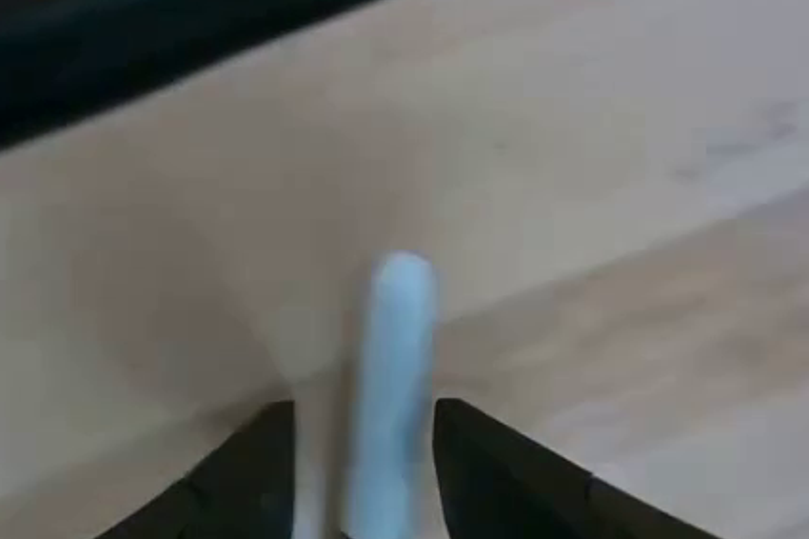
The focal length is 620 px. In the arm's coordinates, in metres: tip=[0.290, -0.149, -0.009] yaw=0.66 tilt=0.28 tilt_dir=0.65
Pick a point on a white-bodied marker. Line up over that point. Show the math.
White-bodied marker: pixel (381, 404)
Going straight down, the gripper lands at: (368, 426)
Gap right in the image ≈ 0.002 m
Gap up in the image ≈ 0.005 m
Image right, in the arm's axes = (cos(yaw), sin(yaw)) = (cos(0.66), sin(0.66)) = (0.790, 0.613)
Image up, in the arm's axes = (-sin(yaw), cos(yaw)) = (-0.613, 0.790)
Move = gap right × image right + gap up × image up = 0.002 × (0.790, 0.613) + 0.005 × (-0.613, 0.790) = (-0.001, 0.005) m
Target = tip + move = (0.290, -0.149) + (-0.001, 0.005) = (0.289, -0.144) m
Distance to move = √((-0.001)² + 0.005²) = 0.005 m
Lined up before the move (within 0.02 m)? 0.005 < 0.02, so yes
